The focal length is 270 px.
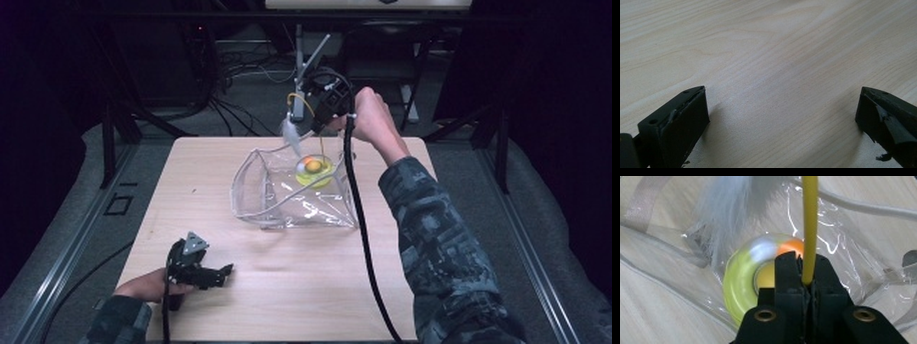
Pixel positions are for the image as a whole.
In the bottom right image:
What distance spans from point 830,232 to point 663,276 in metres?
0.251

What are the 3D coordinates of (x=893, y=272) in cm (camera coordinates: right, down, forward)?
(18.6, 1.9, 38.6)

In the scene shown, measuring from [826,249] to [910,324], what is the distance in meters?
0.195

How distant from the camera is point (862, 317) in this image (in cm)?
7.2

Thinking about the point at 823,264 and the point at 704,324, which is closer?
the point at 823,264

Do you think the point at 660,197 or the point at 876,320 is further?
the point at 660,197

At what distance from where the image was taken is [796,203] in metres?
0.388

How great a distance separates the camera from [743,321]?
7.2cm

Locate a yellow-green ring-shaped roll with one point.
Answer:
(740, 277)

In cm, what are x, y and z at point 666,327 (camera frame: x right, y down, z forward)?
(-14.1, 9.4, 37.2)

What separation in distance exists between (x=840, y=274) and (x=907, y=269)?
9.8 centimetres

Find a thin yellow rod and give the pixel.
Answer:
(807, 185)

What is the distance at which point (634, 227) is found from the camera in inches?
11.33

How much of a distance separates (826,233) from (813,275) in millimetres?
310

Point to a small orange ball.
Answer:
[790, 247]

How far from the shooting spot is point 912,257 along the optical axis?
0.392 metres

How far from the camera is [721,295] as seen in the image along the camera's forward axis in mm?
379

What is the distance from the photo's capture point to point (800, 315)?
0.272 ft

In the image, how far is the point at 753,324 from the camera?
0.233ft

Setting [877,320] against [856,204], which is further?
[856,204]
